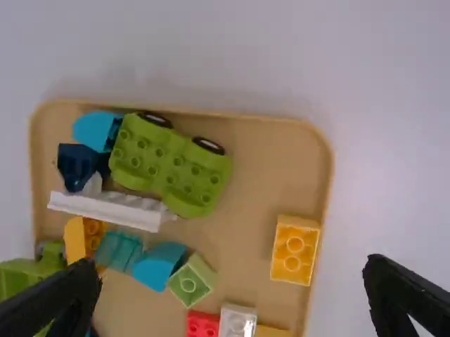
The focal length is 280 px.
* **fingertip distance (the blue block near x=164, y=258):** 15.4 cm
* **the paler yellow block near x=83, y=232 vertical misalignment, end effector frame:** 7.8 cm down
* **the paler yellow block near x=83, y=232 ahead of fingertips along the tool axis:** 11.7 cm
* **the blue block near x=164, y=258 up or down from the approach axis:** down
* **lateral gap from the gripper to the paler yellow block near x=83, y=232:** 12.8 cm to the left
